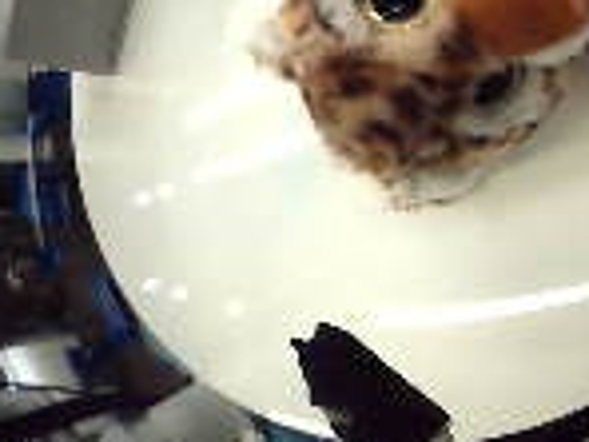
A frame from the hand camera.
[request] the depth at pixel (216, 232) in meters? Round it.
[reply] 0.24 m.
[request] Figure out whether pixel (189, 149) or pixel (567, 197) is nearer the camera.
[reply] Pixel (567, 197).
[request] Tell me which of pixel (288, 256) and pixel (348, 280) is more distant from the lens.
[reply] Pixel (288, 256).
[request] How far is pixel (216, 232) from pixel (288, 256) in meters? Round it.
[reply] 0.07 m.
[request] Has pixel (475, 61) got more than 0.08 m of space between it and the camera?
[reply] No.
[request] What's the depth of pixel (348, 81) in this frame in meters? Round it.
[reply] 0.07 m.
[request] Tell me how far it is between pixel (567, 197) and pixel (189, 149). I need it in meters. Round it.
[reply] 0.25 m.
